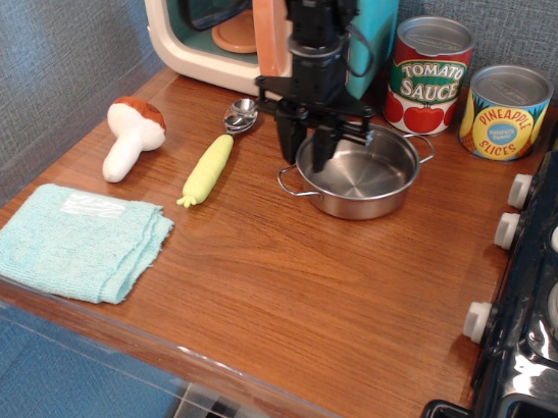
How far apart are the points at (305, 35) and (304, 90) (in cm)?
4.5
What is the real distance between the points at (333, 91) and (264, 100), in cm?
6.2
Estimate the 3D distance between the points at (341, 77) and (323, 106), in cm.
3.1
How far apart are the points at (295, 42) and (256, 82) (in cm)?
6.2
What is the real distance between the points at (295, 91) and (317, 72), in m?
0.028
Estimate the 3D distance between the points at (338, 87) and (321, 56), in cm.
5.2
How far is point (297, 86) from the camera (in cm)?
47.1
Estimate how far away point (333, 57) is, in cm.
44.3
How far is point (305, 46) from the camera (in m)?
0.443
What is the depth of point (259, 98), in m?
0.511
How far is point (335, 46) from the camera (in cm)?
44.5
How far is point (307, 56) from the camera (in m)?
0.438
